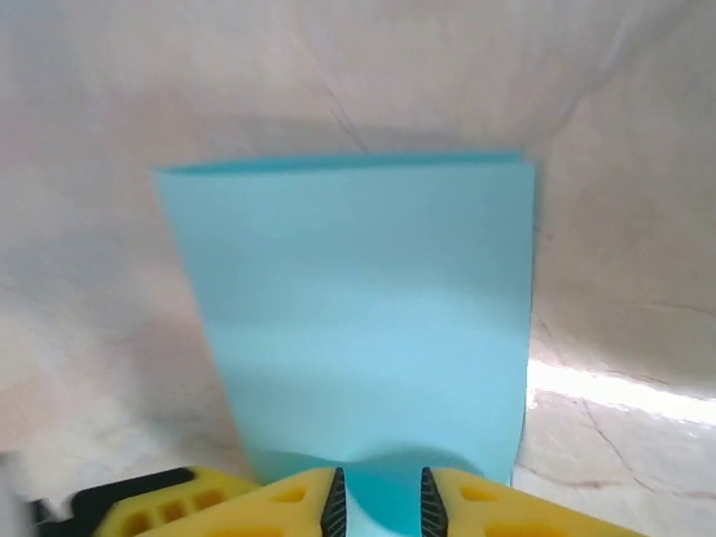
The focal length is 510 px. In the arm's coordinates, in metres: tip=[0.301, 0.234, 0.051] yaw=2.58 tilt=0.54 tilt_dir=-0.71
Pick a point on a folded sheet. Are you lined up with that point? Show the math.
Folded sheet: at (369, 313)
Going straight down, the gripper lands at: (469, 385)
Gap right in the picture ≈ -0.028 m
Gap up in the picture ≈ 0.014 m
Picture right, in the arm's axes = (cos(yaw), sin(yaw)) = (cos(2.58), sin(2.58)) = (-0.846, 0.533)
Picture up, in the arm's axes = (-sin(yaw), cos(yaw)) = (-0.533, -0.846)
Move = gap right * picture right + gap up * picture up = -0.028 * (-0.846, 0.533) + 0.014 * (-0.533, -0.846) = (0.016, -0.027) m
New position = tip + move = (0.301, 0.234) + (0.016, -0.027) = (0.317, 0.207) m
Distance to move = sqrt(0.016^2 + (-0.027)^2) = 0.031 m
Lined up (within 0.02 m)? 0.031 >= 0.02, so no
